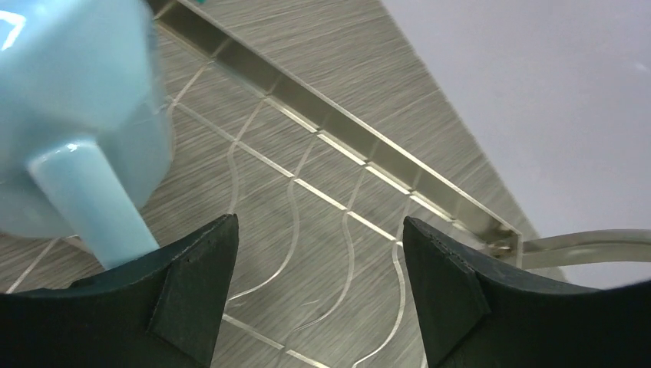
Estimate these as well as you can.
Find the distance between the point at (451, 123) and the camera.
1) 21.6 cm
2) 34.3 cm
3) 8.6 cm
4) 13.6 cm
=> 2
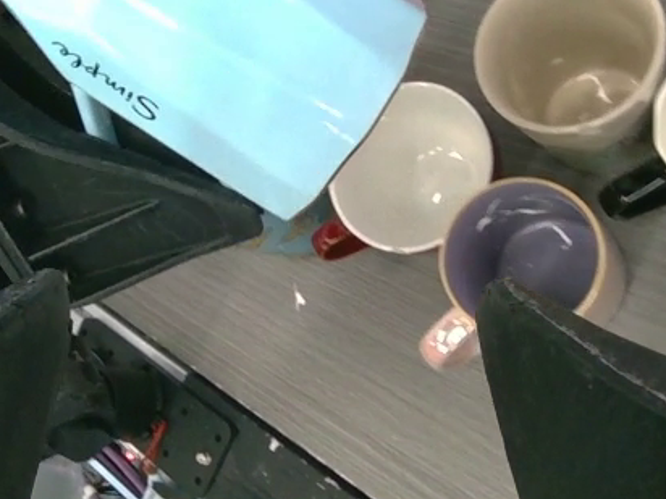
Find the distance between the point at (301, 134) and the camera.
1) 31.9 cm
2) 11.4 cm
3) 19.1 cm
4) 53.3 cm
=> 3
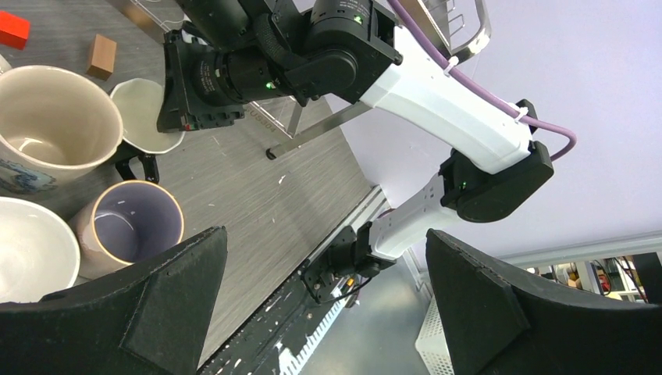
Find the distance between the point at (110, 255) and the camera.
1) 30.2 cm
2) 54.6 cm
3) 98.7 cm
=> 1
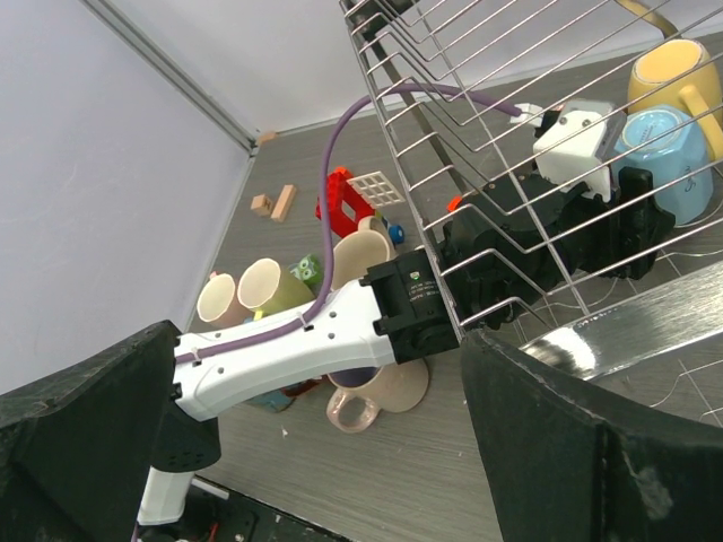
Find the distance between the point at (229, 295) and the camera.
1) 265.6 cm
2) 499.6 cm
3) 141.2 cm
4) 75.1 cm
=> 4
